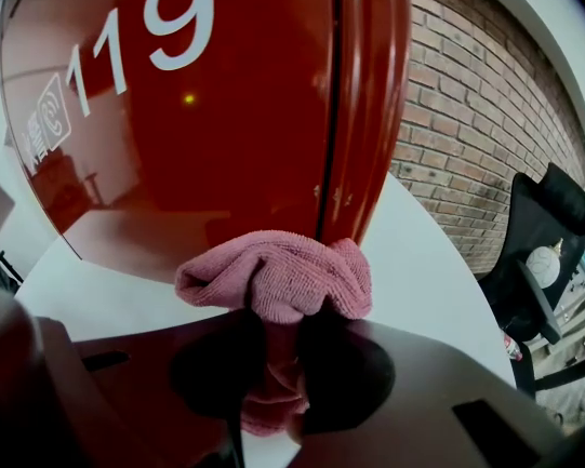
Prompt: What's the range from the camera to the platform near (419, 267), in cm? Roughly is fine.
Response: It's about 17 cm away.

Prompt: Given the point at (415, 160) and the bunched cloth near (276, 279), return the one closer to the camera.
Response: The bunched cloth near (276, 279) is closer to the camera.

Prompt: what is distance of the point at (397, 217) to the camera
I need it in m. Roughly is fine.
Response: The depth is 0.23 m.

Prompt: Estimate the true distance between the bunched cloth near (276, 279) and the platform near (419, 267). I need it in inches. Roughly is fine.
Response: The distance is about 7 in.

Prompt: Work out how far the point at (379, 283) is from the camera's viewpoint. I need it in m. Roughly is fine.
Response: Its depth is about 0.16 m.

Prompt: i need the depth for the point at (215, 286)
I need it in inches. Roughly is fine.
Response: Its depth is about 3 in.

